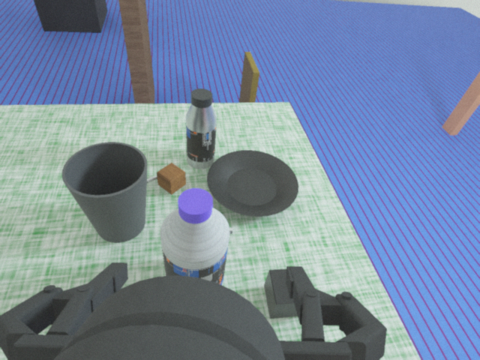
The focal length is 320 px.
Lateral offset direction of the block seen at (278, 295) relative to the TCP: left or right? Right
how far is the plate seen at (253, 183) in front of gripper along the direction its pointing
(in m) Approximately 0.328 meters
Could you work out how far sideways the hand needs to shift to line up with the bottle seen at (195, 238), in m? Left: 0.023 meters
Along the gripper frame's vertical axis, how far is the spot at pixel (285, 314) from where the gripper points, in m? Down: 0.129 meters
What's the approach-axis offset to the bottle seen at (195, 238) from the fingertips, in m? Approximately 0.106 meters
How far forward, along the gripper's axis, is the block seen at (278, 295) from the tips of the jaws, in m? Approximately 0.149 meters
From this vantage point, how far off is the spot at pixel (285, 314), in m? Approximately 0.350 meters
